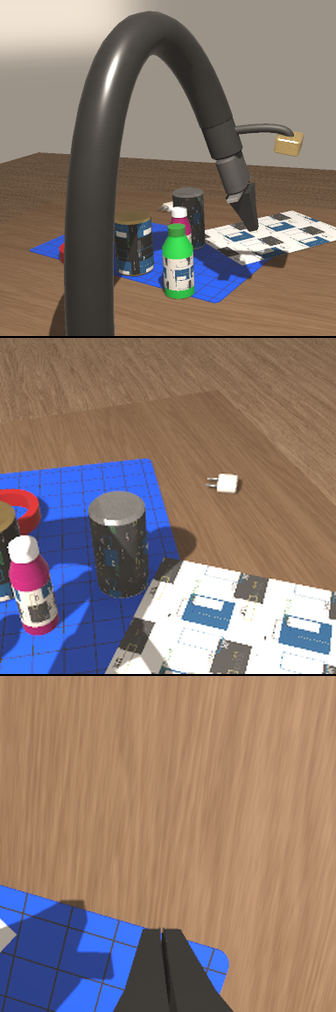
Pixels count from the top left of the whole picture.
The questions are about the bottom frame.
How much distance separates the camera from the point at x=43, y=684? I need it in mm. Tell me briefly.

The camera sees the point at x=43, y=684 at a depth of 246 millimeters.

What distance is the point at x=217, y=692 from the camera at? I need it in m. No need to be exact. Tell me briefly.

From the lens, the point at x=217, y=692 is about 0.24 meters away.

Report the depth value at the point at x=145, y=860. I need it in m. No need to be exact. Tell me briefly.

The distance between the lens and the point at x=145, y=860 is 0.26 meters.

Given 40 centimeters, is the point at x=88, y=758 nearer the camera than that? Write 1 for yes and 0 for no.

1

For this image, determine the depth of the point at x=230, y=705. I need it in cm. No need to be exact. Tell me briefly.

The point at x=230, y=705 lies at roughly 25 centimeters from the camera.

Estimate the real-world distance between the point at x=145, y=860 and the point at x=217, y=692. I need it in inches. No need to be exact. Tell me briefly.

distance from the point at x=145, y=860 to the point at x=217, y=692 is roughly 5 inches

